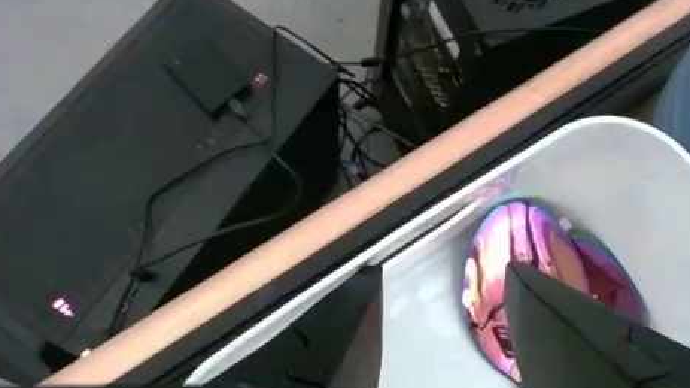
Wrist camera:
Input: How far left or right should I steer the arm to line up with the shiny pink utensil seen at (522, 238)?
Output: About 3.0 cm to the right.
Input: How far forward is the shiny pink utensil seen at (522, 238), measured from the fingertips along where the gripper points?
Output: 4.3 cm from the fingertips.
